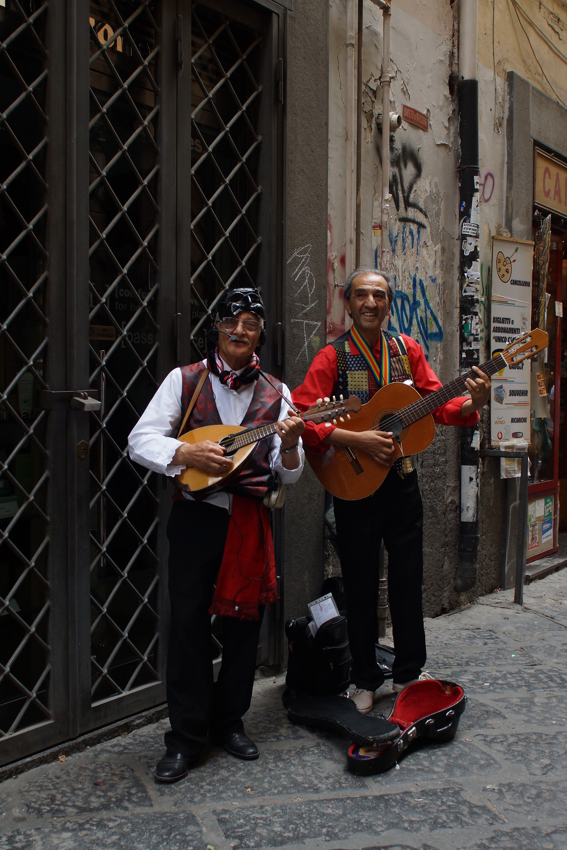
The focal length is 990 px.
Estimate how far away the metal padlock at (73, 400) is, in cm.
327.4
